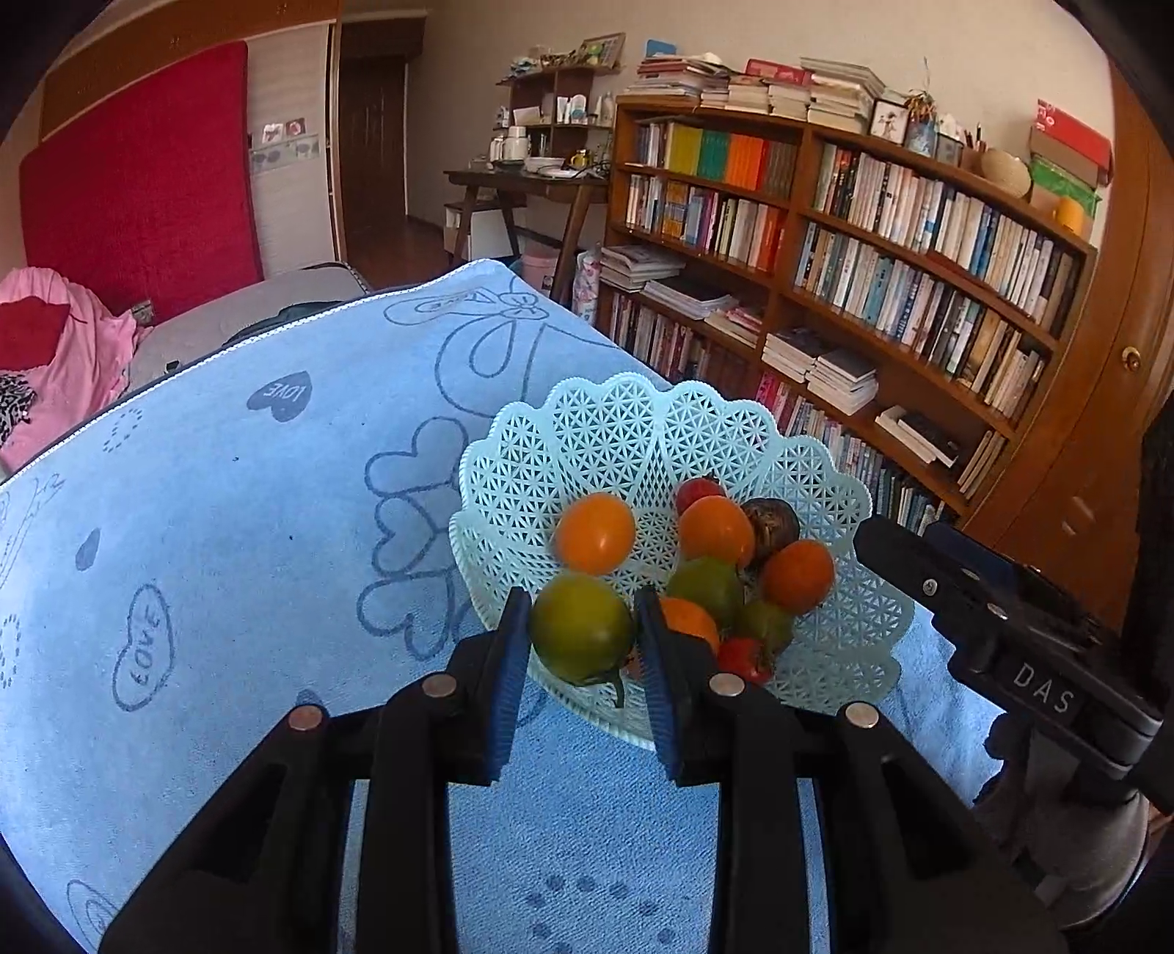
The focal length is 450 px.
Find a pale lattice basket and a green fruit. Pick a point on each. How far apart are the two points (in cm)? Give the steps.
Pale lattice basket: at (646, 433), depth ≈ 26.8 cm
Green fruit: at (580, 624), depth ≈ 10.8 cm
Difference across the image ≈ 7.6 cm
Depth difference = 26.8 − 10.8 = 16.0 cm
Straight-line distance = √(difference across the image² + depth difference²) = √(7.6² + 16.0²) = 17.7 cm
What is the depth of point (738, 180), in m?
1.158
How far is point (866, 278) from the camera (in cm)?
96.5
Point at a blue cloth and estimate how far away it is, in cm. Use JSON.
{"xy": [257, 514], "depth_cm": 22.8}
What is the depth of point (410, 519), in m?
0.240
